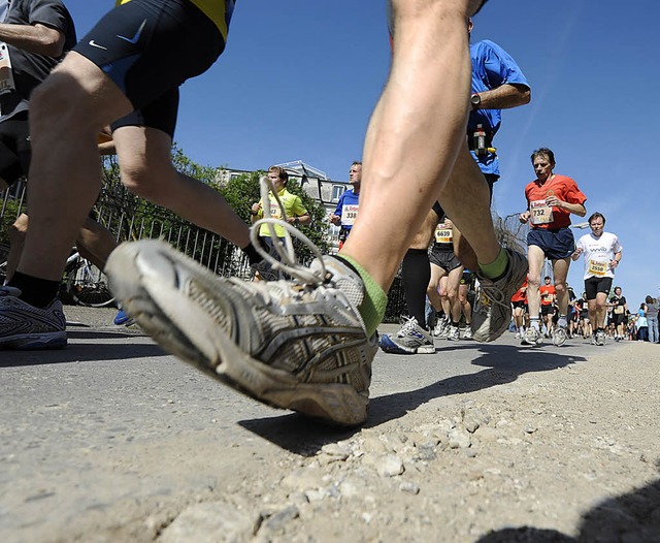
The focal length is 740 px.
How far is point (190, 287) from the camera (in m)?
0.67
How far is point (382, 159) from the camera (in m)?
0.89
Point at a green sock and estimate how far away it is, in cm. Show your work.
Location: (370, 298)
Edge pixels: (353, 258), (377, 326)
Apparent size = √((377 - 353)² + (326 - 258)²) = 72 px
Actual size ≈ 8.5 cm
Depth = focal length × actual size / apparent size = 740 × 8.5 / 72 = 87.4 cm
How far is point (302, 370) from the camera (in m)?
0.75
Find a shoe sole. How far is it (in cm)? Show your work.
Location: (213, 341)
Edge pixels: (108, 264), (352, 425)
Apparent size = √((352 - 108)² + (425 - 264)²) = 292 px
Actual size ≈ 26.6 cm
Depth = focal length × actual size / apparent size = 740 × 26.6 / 292 = 67.4 cm
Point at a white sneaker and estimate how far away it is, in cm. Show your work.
Location: (257, 327)
Edge pixels: (106, 267), (370, 371)
Apparent size = √((370 - 106)² + (371 - 267)²) = 284 px
Actual size ≈ 27.5 cm
Depth = focal length × actual size / apparent size = 740 × 27.5 / 284 = 71.7 cm
